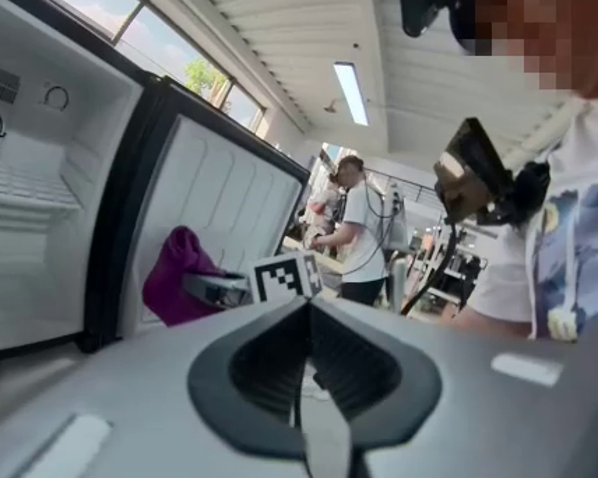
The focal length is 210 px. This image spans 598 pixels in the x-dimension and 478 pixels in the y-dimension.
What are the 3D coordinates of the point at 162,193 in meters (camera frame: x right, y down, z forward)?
(-0.174, -0.052, 0.238)

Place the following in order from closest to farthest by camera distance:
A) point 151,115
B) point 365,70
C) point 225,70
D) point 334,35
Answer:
point 151,115
point 334,35
point 365,70
point 225,70

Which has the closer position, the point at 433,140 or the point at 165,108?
the point at 165,108

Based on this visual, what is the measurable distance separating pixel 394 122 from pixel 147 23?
341.6cm

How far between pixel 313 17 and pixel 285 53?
2.583 ft

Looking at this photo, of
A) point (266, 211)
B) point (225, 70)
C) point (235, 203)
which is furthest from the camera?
point (225, 70)

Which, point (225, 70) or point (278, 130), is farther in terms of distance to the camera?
point (278, 130)

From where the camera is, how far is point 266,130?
318.5 centimetres

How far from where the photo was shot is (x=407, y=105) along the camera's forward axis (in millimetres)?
2097

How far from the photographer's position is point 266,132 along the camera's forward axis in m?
3.187

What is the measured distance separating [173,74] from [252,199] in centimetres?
275.6

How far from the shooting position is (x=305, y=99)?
301.9 cm

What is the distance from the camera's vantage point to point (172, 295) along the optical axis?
270 millimetres

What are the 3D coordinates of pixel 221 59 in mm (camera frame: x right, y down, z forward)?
(-1054, -2305, 2051)

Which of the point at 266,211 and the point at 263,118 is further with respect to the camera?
the point at 263,118

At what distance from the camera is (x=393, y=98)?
207.3 cm

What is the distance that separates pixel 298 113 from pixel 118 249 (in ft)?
12.961

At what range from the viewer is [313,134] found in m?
3.753

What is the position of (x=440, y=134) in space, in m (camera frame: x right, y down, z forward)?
(2.006, -1.380, 2.370)

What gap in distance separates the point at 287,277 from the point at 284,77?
330.4cm

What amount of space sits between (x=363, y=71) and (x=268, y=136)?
1912 mm

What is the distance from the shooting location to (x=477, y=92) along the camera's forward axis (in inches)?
53.64

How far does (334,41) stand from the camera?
4.951 ft
